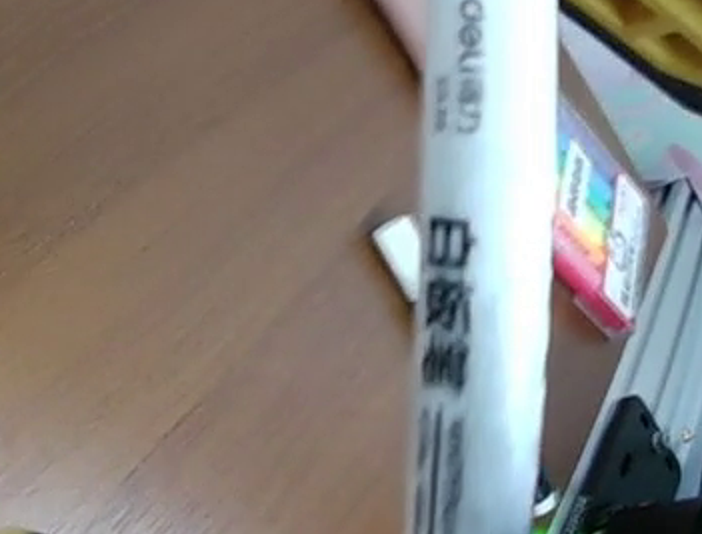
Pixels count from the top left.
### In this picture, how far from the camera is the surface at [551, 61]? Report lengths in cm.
8.3 centimetres.

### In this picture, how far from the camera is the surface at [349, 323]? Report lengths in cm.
31.2 centimetres.

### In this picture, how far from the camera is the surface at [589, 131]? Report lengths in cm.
45.1 centimetres.

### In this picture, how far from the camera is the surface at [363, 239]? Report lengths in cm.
32.8 centimetres.

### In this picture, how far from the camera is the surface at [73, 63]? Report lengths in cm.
25.6 centimetres.

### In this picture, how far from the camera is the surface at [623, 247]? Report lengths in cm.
44.4 centimetres.

